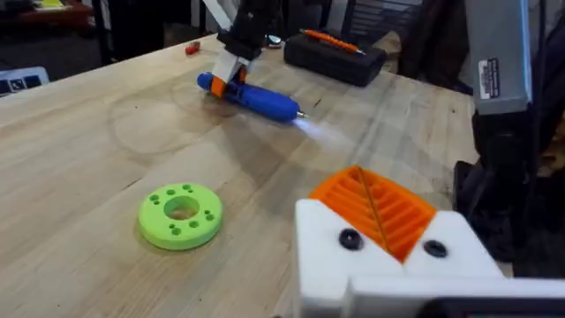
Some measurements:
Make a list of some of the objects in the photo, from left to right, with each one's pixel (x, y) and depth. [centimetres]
green plastic ring: [174, 216], 36.5 cm
black case: [301, 50], 80.7 cm
orange pen: [312, 34], 84.2 cm

